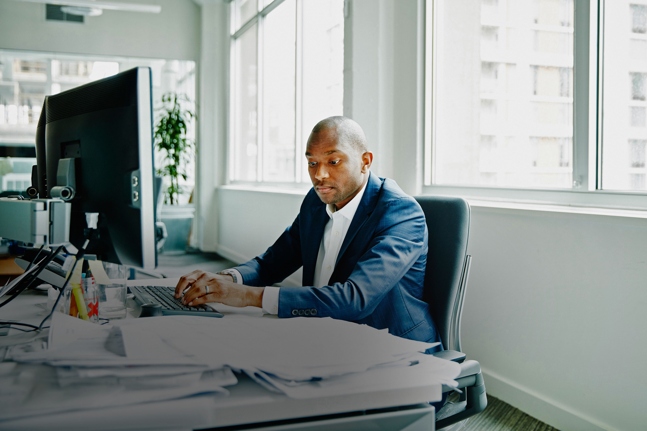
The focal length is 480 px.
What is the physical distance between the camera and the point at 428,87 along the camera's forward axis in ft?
8.76

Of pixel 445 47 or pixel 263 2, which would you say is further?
pixel 263 2

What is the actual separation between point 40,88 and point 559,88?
6.10 metres

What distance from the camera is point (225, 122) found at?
20.7ft

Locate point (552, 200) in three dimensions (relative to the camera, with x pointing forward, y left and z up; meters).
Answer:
(2.03, -0.96, 0.06)

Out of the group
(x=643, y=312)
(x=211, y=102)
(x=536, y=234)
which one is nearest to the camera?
(x=643, y=312)

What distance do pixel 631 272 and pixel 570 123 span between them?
2.21 feet

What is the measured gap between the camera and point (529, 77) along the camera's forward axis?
2156 mm

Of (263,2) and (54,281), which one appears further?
(263,2)

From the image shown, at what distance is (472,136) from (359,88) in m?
0.77

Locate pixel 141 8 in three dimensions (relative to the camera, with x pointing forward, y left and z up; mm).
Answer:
(5066, 1903, 2165)

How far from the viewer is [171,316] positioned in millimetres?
908

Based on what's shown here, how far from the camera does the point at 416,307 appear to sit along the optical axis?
4.30 feet

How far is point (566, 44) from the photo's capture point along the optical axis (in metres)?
1.98

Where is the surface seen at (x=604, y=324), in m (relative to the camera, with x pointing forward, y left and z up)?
(1.69, -0.99, -0.38)

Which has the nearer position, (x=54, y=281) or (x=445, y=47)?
(x=54, y=281)

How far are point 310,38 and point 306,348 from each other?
3972 mm

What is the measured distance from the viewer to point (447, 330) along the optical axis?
1.29 metres

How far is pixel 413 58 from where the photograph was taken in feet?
8.83

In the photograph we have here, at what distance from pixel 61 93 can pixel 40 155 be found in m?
0.27

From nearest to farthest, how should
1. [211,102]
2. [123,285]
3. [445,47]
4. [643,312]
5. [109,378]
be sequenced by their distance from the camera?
[109,378] → [123,285] → [643,312] → [445,47] → [211,102]

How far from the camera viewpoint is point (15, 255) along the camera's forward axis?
1827 mm

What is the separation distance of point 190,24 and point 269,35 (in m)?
1.84
